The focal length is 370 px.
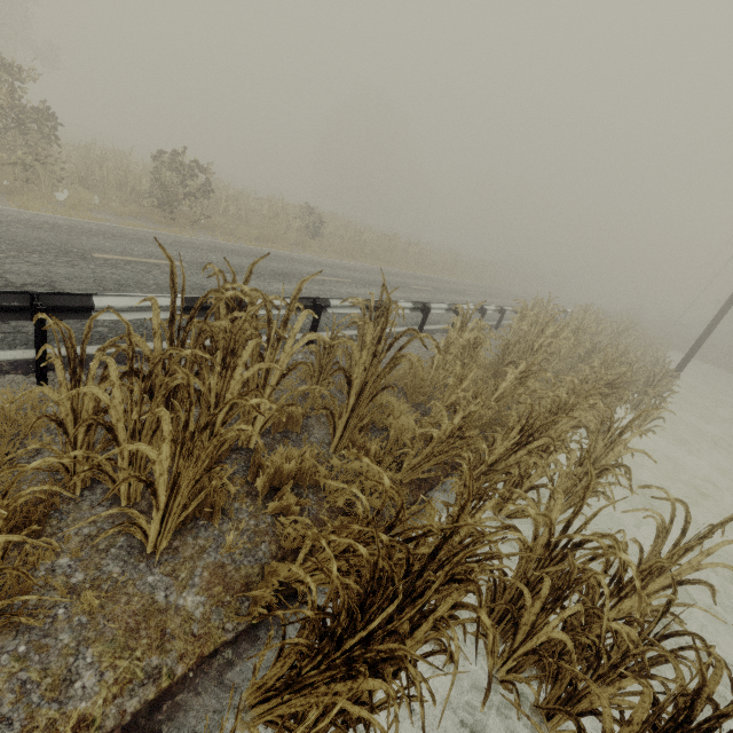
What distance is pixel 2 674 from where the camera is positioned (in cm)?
194

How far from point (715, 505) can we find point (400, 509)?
31.6ft

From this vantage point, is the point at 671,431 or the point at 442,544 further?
the point at 671,431

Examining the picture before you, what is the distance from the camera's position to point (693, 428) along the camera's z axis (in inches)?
519

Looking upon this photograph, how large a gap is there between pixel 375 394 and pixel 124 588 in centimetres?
268

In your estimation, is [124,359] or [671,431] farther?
[671,431]

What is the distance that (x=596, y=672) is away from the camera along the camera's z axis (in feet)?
8.60

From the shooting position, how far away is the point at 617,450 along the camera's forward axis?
17.3ft

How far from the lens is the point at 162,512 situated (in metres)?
2.50

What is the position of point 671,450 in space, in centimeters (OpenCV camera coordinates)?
(849, 234, 1020)

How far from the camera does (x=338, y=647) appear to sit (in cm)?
192

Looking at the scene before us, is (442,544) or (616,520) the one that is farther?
(616,520)

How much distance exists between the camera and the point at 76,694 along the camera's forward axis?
2012 mm

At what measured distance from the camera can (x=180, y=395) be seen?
9.49 feet

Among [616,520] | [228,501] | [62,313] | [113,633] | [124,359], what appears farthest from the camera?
[616,520]

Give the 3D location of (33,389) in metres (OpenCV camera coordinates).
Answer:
(-2.09, 0.15, 2.30)

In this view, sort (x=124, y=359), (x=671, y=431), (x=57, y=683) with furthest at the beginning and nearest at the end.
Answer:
1. (x=671, y=431)
2. (x=124, y=359)
3. (x=57, y=683)

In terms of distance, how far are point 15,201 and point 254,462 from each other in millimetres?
11699

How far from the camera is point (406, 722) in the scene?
2.70 metres

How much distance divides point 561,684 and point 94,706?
3032mm

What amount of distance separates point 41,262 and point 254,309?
5564 mm
